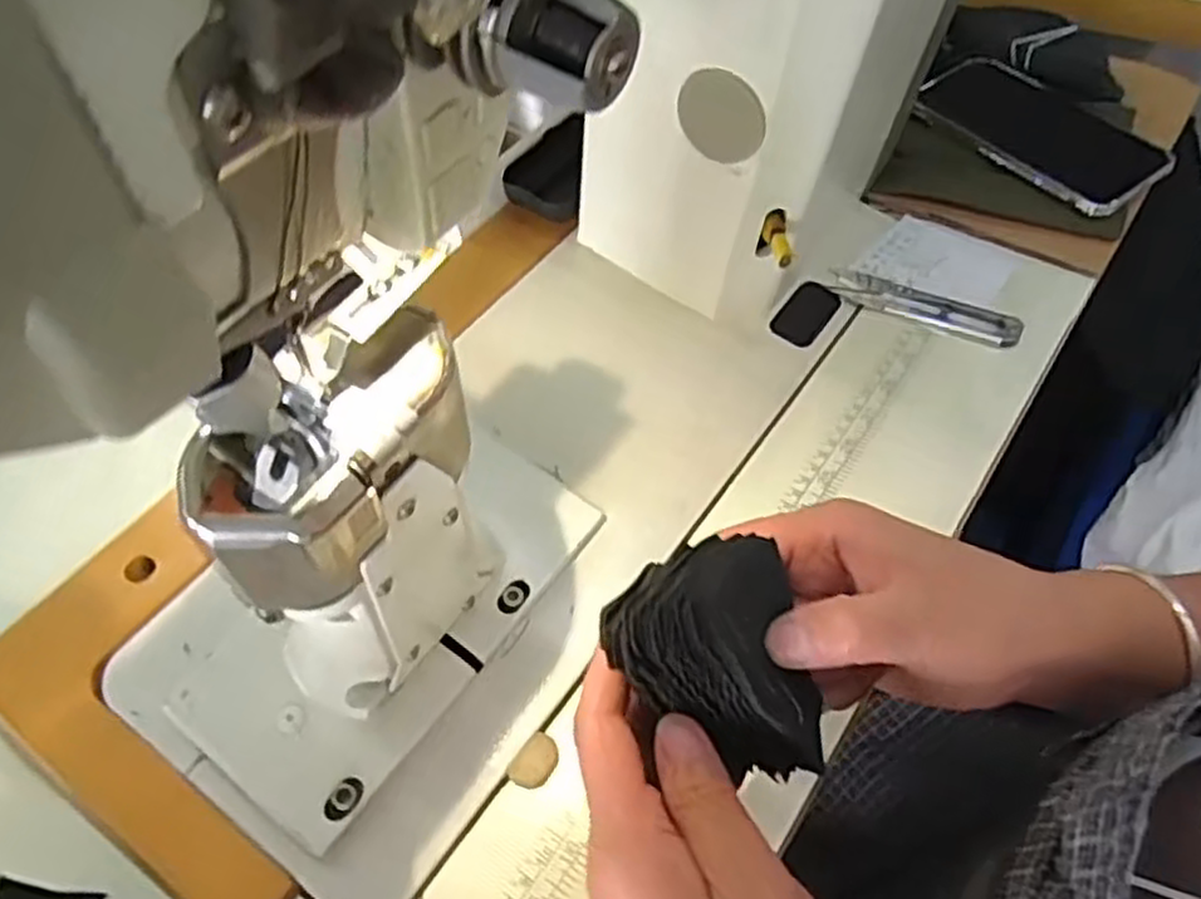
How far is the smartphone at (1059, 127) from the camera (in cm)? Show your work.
Edges: (931, 79), (1141, 191)
Real span across the view ≈ 16.3 cm
Apparent span = √((1141 - 931)² + (191 - 79)²) = 238 px
Focal length ≈ 840 px
Depth = focal length · real span / apparent span = 840 · 16.3 / 238 = 57.5 cm
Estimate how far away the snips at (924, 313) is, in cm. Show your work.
Edges: (832, 281), (1020, 337)
Real span across the view ≈ 12.0 cm
Apparent span = √((1020 - 832)² + (337 - 281)²) = 196 px
Depth = focal length · real span / apparent span = 840 · 12.0 / 196 = 51.4 cm
